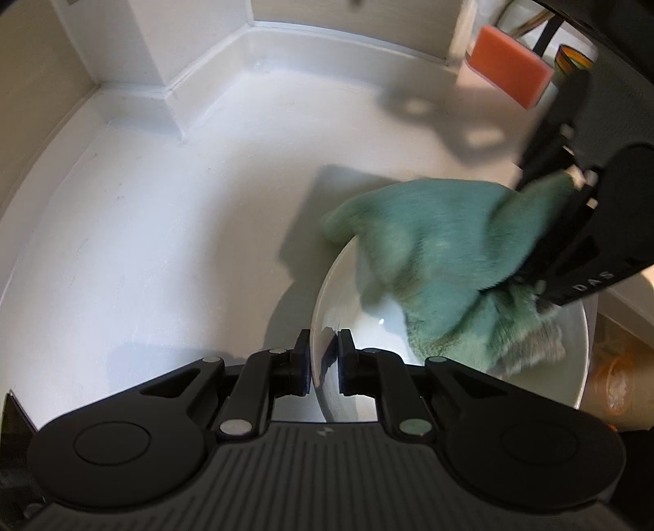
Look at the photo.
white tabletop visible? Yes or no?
yes
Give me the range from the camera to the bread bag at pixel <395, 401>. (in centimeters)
no bread bag in view
